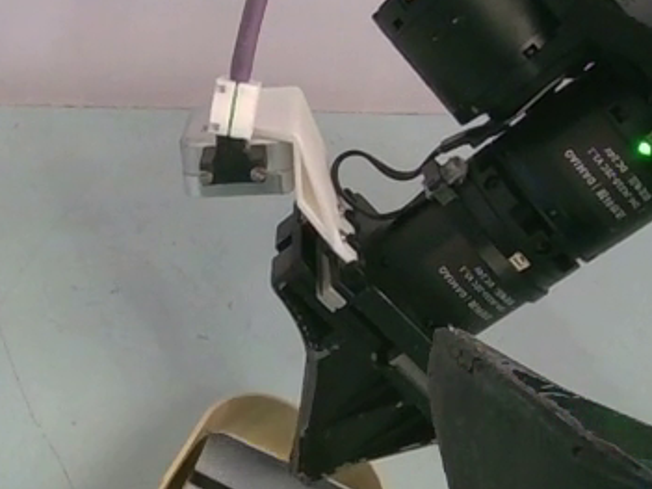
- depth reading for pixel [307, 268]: 29.8 cm
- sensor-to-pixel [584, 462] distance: 9.4 cm
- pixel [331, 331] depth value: 31.7 cm
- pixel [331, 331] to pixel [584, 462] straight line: 22.5 cm
